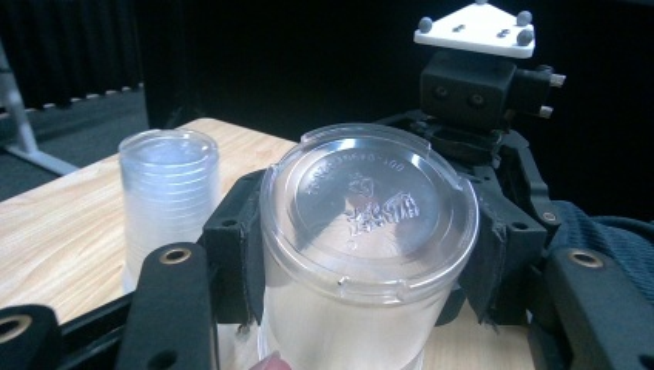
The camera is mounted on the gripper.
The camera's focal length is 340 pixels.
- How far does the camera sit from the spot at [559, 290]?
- That's 6 cm.
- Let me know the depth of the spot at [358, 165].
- Looks like 8 cm.
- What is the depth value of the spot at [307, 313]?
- Around 7 cm.
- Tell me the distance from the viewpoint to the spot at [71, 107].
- 205 cm or so.
